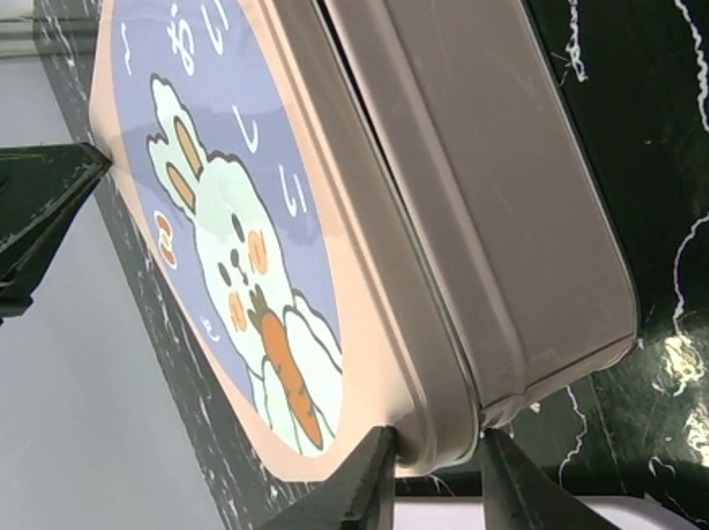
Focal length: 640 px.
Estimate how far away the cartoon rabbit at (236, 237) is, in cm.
19.9
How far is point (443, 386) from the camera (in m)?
0.137
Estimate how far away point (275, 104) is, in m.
0.145
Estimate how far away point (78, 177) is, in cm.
26.0
